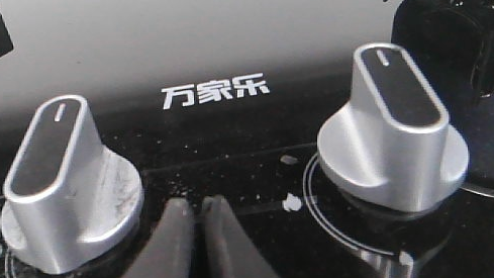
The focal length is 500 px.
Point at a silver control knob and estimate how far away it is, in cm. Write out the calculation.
Pixel: (391, 151)
Endpoints: (370, 201), (425, 79)
Size in the image = √((425 - 370)² + (201 - 79)²) = 134 px
True size ≈ 3.8 cm
Distance from the camera = focal length × true size / size in the image = 500 × 3.8 / 134 = 14.2 cm
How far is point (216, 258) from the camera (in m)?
0.086
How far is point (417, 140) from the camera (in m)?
0.128
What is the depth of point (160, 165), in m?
0.191
